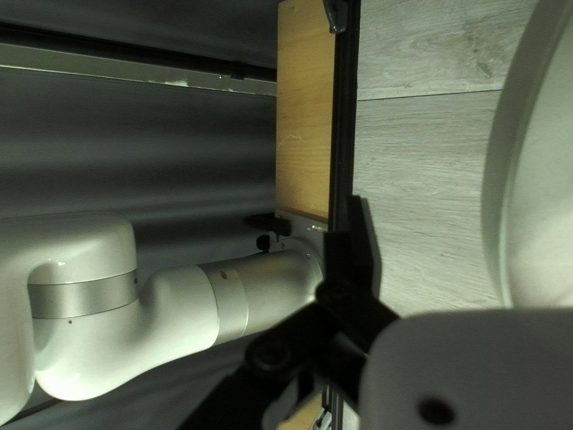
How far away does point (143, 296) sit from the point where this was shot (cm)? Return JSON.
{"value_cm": 44.8}

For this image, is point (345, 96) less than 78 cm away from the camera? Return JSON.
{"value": true}

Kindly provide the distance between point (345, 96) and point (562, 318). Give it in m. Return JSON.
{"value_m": 0.445}

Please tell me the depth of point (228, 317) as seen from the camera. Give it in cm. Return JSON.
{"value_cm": 49.4}

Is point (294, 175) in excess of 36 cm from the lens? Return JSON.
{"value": true}

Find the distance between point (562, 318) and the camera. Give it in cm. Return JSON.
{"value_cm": 7.5}

